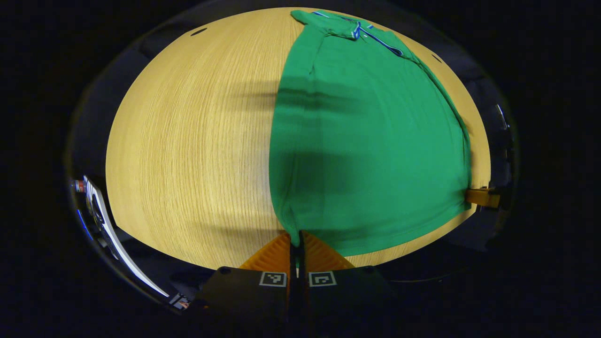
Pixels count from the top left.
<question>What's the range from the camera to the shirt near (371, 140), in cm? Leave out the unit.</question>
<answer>17.5</answer>
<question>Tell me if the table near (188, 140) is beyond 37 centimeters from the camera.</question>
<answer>no</answer>
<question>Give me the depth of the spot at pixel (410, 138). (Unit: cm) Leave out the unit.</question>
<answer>18.0</answer>
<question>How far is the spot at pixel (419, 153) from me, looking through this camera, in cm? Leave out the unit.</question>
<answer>18.1</answer>
